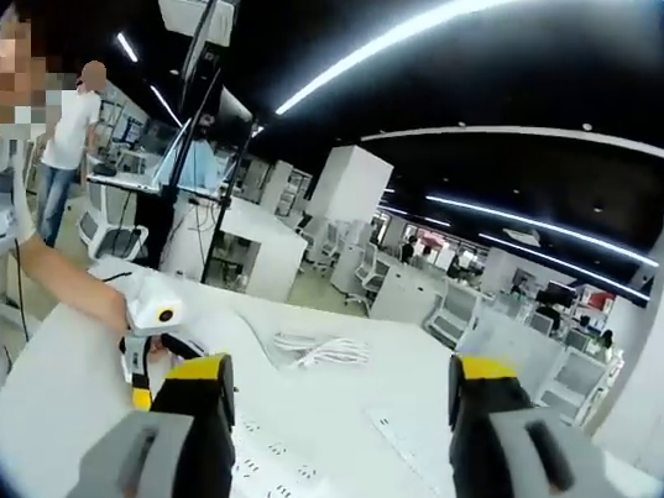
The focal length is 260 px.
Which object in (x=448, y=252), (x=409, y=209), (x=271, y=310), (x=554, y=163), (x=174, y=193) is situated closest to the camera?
(x=271, y=310)

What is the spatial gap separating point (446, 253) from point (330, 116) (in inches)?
133.53

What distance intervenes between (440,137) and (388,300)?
2430 millimetres

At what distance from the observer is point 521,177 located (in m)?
2.937

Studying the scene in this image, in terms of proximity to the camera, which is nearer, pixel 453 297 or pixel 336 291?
pixel 453 297

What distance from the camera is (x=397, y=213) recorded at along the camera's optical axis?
5.410 meters

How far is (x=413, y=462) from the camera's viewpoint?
298mm

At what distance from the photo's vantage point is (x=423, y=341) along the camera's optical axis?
910 millimetres

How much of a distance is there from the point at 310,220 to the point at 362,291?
1.954 m

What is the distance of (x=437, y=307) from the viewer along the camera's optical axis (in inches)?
96.27

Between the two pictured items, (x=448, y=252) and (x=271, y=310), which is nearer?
(x=271, y=310)

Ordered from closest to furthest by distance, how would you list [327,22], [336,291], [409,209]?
[327,22]
[336,291]
[409,209]

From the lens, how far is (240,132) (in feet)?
5.446

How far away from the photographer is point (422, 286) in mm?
2680

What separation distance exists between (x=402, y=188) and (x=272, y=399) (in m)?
5.559

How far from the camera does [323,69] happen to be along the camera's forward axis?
258.5 centimetres

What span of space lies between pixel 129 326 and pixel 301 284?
3.336m

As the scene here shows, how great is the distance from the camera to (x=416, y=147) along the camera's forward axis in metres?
4.000

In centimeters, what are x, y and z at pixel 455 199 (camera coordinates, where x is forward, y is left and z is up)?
(466.1, -243.0, 97.3)

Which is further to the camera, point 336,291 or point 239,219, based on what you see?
point 336,291

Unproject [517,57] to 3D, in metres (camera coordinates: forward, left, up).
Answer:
(1.259, -1.490, 1.561)

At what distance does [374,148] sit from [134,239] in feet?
14.976

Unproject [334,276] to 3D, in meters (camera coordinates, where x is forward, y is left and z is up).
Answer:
(4.132, -0.038, -0.432)
